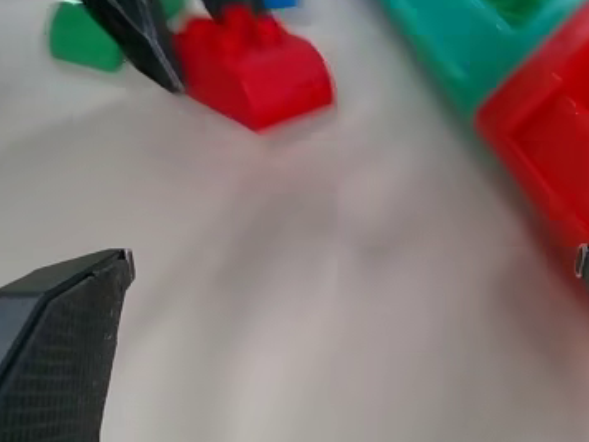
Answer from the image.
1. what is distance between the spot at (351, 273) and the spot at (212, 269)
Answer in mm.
approx. 42mm
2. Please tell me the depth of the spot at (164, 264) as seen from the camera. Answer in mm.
approx. 201mm
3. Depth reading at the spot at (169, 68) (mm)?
approx. 219mm
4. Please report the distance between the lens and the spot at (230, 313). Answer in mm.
approx. 188mm
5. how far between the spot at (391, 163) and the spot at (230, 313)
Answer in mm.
approx. 83mm
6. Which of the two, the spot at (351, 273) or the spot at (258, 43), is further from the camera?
the spot at (258, 43)
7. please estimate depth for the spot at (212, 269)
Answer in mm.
approx. 200mm
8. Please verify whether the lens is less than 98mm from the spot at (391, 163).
no
